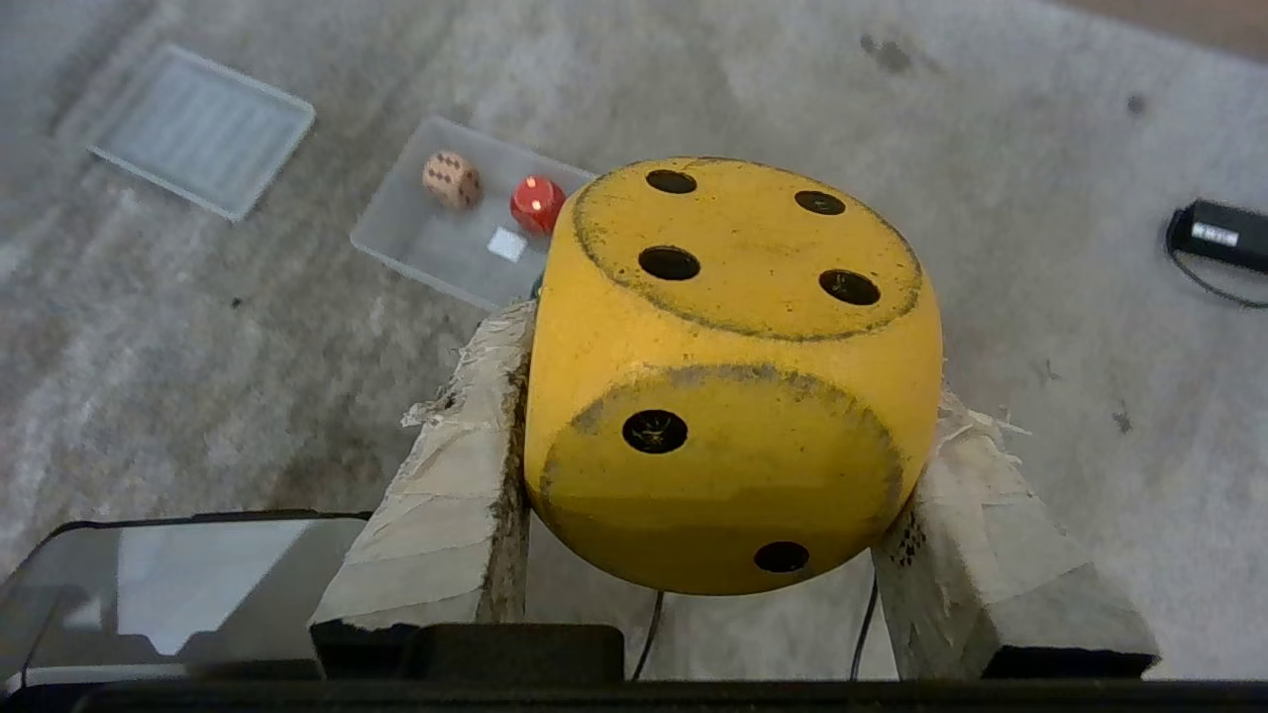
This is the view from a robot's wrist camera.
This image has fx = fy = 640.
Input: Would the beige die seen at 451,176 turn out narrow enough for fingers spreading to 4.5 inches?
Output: Yes
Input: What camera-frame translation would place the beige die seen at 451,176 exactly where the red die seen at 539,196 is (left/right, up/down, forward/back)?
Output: Right 4.2 inches / down 1.2 inches / back 0.9 inches
